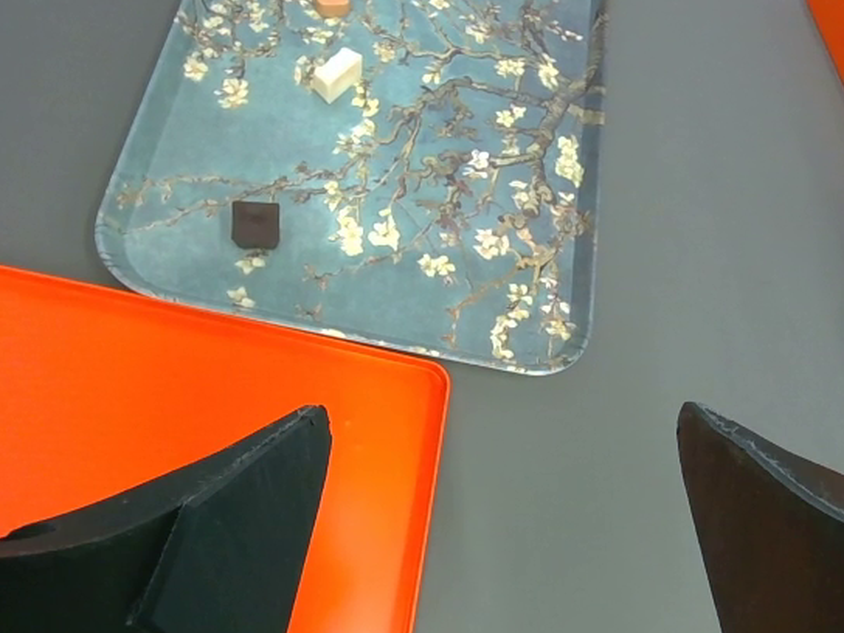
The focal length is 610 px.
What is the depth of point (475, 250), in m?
0.420
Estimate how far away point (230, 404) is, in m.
0.342
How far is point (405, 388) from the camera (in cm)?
37.6
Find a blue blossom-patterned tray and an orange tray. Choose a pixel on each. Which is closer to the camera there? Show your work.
Blue blossom-patterned tray: at (436, 191), depth ≈ 42.4 cm
Orange tray: at (154, 385), depth ≈ 33.2 cm
Compare the depths: 33.2 < 42.4
Closer: orange tray
